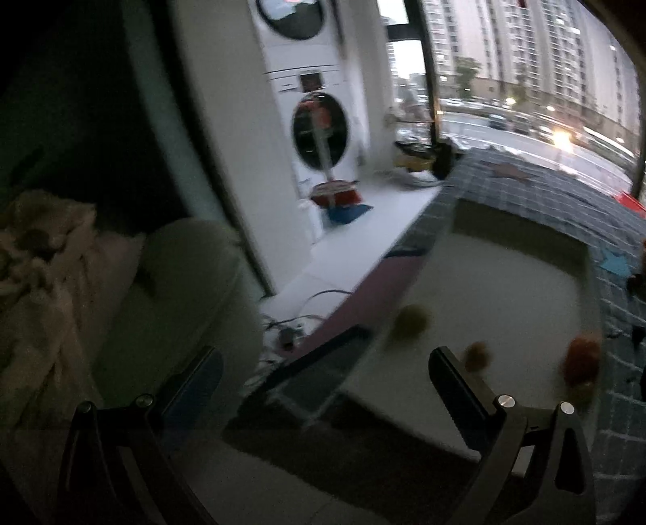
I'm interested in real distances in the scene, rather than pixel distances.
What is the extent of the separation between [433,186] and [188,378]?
176.9 centimetres

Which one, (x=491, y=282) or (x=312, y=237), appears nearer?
(x=491, y=282)

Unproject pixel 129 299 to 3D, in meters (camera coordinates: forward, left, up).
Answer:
(0.445, 0.454, -0.056)

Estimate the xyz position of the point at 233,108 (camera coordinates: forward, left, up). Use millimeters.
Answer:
(616, 287, 523)

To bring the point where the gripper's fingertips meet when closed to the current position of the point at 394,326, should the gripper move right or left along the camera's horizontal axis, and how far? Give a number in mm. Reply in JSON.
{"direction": "right", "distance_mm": 56}

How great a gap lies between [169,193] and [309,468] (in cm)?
80.0

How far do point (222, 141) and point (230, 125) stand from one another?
0.058 meters

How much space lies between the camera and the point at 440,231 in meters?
0.254

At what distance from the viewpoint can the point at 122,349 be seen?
0.361 m

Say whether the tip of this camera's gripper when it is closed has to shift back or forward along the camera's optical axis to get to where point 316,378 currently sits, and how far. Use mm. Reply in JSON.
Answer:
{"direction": "forward", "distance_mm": 61}

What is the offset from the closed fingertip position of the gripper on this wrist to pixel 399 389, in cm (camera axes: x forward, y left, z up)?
(3.9, -5.7, -5.1)

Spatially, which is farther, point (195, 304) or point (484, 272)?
point (195, 304)

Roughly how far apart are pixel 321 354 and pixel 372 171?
191.0 cm

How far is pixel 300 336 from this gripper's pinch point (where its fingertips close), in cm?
76.6

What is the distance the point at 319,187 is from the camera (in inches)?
50.76

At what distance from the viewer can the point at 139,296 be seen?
0.454 metres

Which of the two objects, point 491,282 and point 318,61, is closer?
point 491,282

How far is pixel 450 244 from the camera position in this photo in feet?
0.898

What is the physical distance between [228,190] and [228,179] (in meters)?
0.040

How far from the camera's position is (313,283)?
1.073 metres

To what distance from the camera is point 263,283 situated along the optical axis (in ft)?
3.349

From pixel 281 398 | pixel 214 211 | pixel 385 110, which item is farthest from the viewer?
pixel 385 110

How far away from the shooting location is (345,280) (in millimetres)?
1050

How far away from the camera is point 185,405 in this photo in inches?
2.71

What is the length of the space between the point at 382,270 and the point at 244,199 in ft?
2.198

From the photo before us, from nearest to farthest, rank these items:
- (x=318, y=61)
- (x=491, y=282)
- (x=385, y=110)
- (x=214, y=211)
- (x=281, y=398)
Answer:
(x=281, y=398) → (x=491, y=282) → (x=214, y=211) → (x=318, y=61) → (x=385, y=110)

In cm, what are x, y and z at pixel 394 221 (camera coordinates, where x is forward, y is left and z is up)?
(130.1, -37.8, 29.4)
